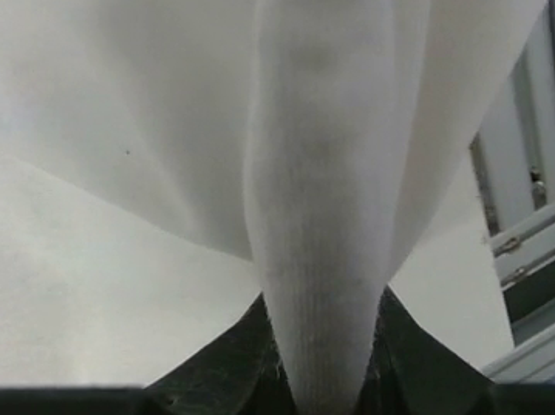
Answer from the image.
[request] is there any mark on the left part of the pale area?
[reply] yes, a tiny dark speck
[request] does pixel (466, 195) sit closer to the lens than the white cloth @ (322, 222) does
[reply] Nope.
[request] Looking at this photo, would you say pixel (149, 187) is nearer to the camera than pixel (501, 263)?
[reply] Yep.
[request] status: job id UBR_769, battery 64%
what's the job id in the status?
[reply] UBR_769
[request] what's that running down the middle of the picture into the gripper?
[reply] a bunched-up piece of fabric
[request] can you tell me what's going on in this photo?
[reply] a close-up of pale cloth hanging in folds down to a dark gripper at the bottom, with a plain white surface behind it and some pale bars off to the right.
